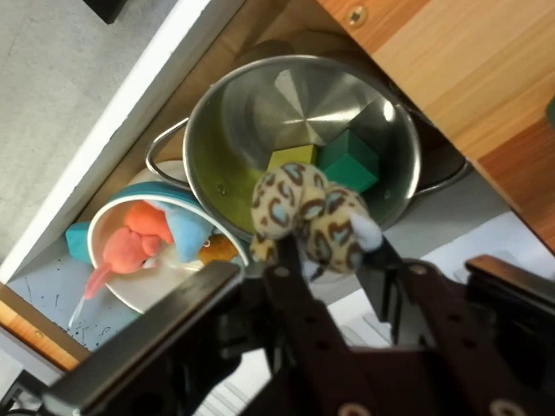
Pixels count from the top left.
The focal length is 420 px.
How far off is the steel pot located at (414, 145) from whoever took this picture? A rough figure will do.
22 cm
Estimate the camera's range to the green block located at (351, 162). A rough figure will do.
26 cm
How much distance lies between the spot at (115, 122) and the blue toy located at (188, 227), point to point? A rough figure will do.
9 cm
